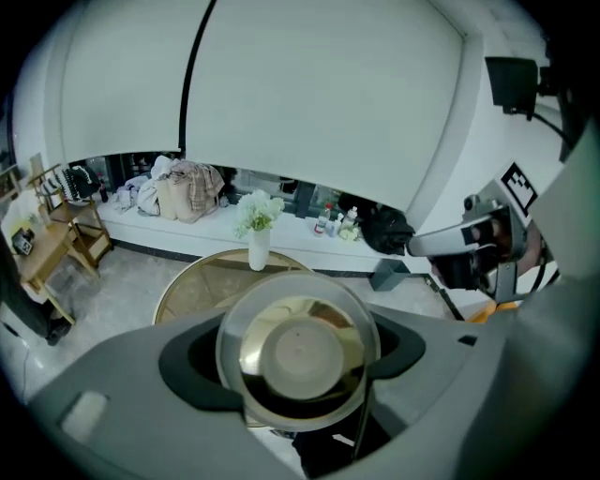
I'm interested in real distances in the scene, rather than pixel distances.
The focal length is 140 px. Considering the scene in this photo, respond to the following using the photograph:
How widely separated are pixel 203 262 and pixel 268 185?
83.5 cm

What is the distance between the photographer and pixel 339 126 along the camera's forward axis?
0.693m

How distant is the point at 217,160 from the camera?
736mm

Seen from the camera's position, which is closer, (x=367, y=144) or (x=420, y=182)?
(x=367, y=144)

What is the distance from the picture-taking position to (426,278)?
1.504m

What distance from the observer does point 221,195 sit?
92.1 cm

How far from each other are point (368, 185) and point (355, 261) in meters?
0.608

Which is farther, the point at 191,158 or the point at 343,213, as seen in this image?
the point at 343,213

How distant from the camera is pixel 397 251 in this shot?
3.277 feet

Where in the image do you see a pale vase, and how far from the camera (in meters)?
(258, 250), 0.475 meters

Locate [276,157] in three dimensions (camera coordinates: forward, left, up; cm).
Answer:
(77.5, 13.6, 49.0)

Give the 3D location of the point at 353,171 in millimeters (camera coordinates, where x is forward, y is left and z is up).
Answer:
(870, -373, 457)

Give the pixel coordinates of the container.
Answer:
[297,352]

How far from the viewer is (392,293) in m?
1.216

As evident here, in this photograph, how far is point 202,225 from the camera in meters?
0.779

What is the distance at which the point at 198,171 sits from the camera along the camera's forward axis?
66.1 centimetres

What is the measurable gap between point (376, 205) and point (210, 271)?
4.253 ft

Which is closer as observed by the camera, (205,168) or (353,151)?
(205,168)

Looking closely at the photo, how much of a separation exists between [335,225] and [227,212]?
754 mm
